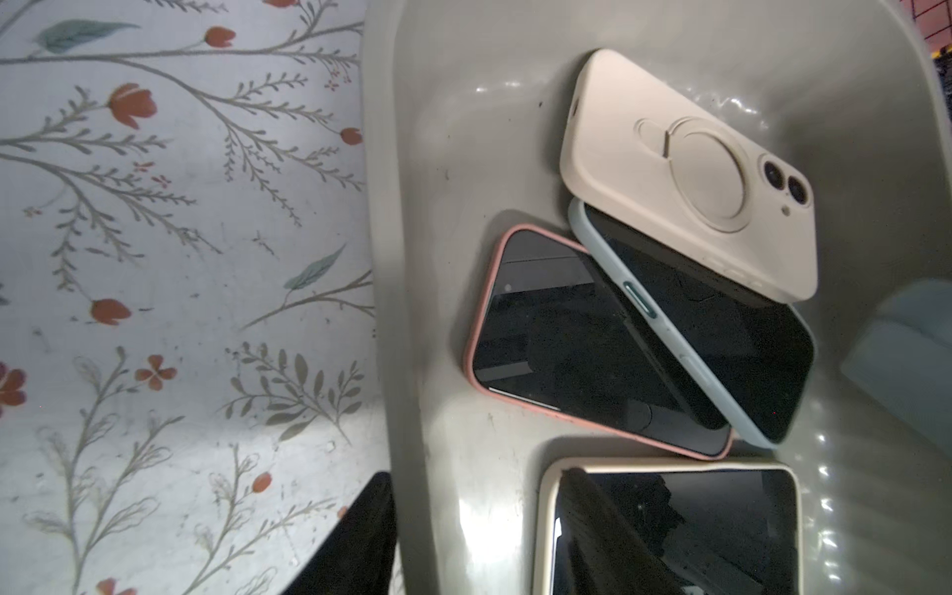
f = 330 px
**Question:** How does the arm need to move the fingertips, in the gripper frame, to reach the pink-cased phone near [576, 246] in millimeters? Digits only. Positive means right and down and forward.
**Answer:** (+46, -38, +84)

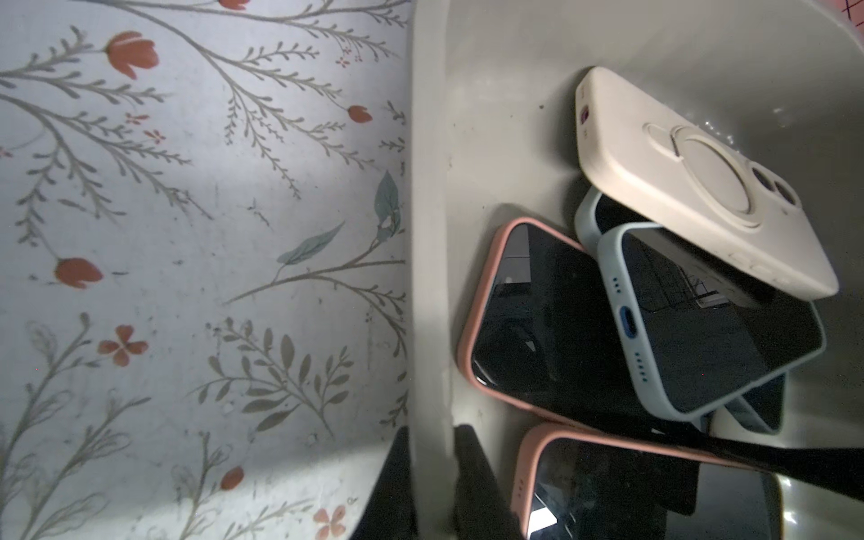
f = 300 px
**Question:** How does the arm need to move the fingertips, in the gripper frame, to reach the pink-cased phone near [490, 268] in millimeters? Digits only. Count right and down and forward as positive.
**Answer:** (+24, -32, +49)

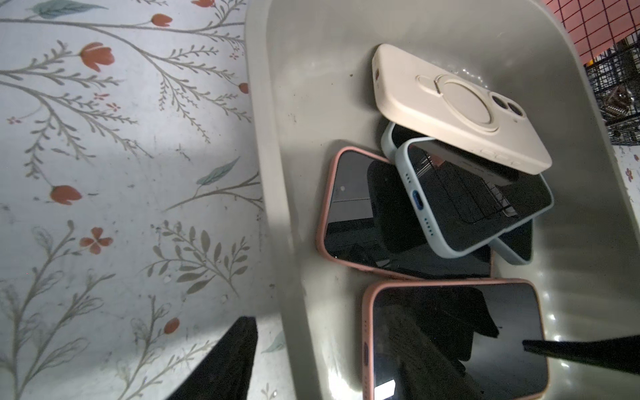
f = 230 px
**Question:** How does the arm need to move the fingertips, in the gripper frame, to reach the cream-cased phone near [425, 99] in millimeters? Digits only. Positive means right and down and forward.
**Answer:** (+72, -76, +104)

